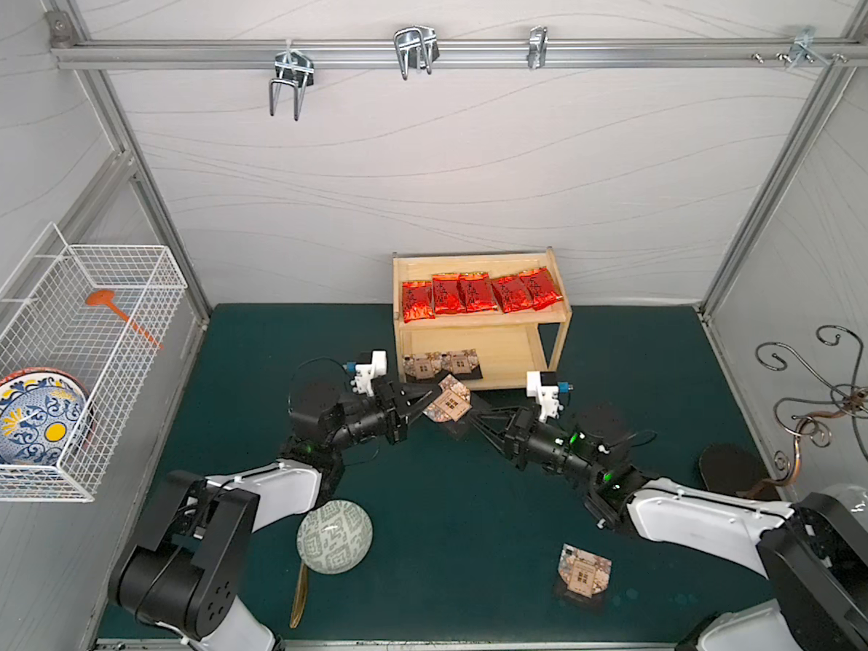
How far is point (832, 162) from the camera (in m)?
0.90
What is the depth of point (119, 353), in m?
0.65
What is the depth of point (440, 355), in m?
1.12
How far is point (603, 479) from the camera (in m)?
0.67
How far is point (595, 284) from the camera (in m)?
1.22
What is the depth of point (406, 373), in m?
1.09
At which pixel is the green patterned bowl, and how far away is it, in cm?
(334, 536), 88.7 cm
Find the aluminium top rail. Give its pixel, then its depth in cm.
(64, 52), 78.1 cm
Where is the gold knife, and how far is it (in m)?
(296, 611), 0.818 m
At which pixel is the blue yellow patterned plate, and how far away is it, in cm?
(36, 415), 63.5 cm
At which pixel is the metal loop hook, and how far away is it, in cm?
(421, 41), 77.6 cm
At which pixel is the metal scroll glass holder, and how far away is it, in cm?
(834, 363), 72.4 cm
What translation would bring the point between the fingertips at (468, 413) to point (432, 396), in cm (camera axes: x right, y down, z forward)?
-5.3, -2.5, 1.6
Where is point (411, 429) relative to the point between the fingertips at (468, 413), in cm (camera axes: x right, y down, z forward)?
-8.5, 2.4, 0.1
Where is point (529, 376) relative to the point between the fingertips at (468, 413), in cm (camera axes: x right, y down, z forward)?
9.3, -5.6, 1.0
